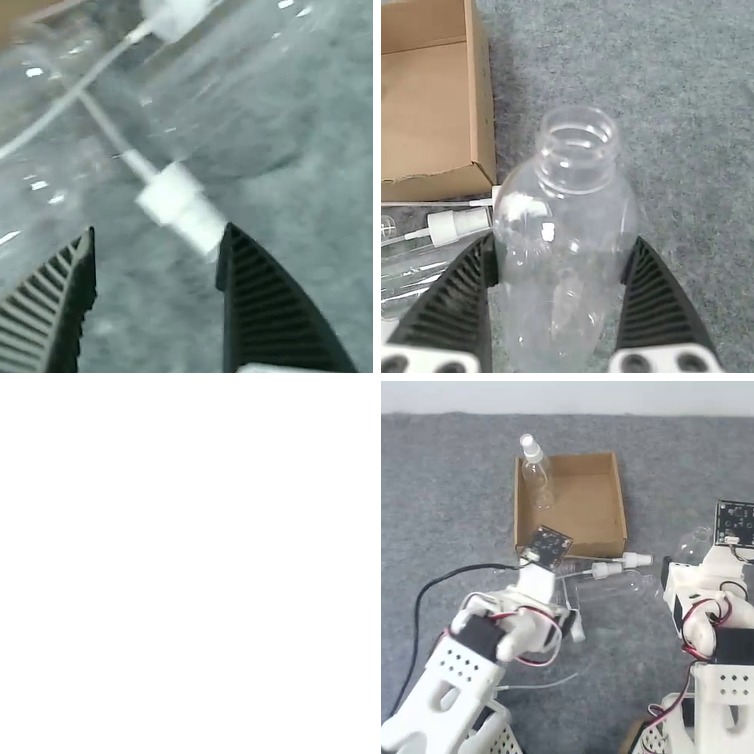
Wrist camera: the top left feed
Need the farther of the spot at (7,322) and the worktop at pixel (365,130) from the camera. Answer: the worktop at pixel (365,130)
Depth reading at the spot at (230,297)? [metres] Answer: 0.103 metres
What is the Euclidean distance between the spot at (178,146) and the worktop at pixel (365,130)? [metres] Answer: 0.099 metres
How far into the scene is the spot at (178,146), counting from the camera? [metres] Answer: 0.241 metres
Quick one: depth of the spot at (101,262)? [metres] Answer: 0.230 metres
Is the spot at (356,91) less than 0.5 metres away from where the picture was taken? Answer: yes
